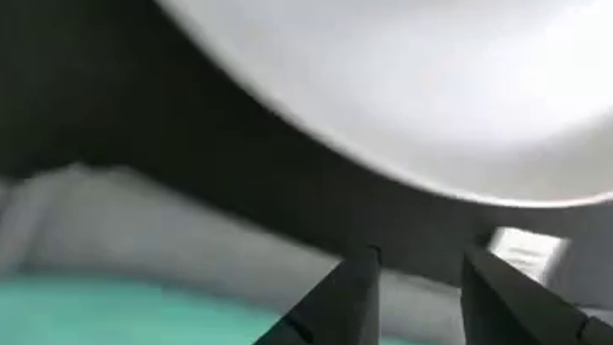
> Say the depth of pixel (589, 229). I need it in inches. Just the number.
7.6
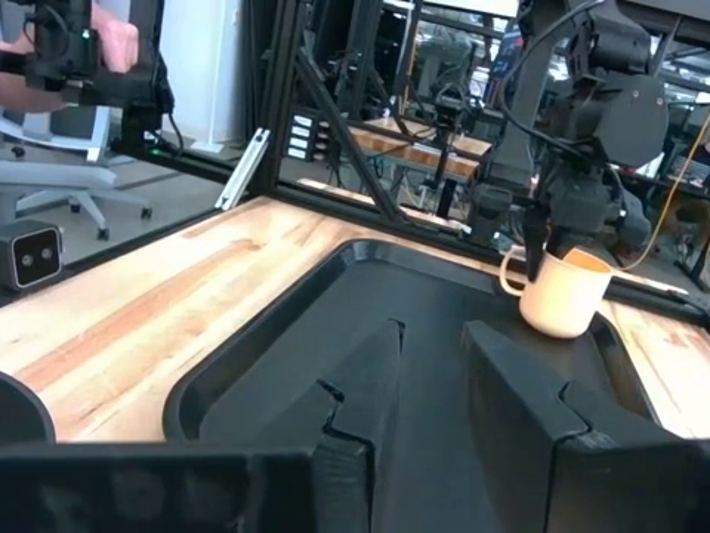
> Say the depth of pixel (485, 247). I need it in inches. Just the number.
29.1
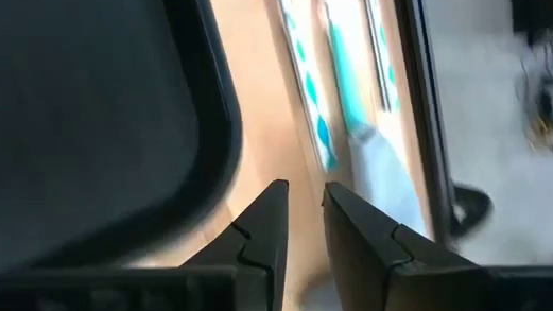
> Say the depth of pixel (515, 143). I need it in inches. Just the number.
89.1
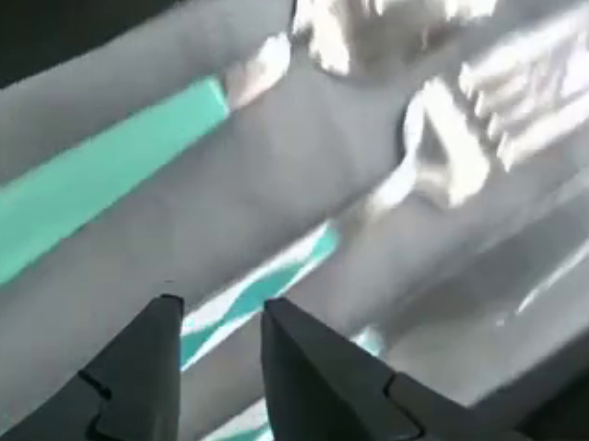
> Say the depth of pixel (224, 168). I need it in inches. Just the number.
5.8
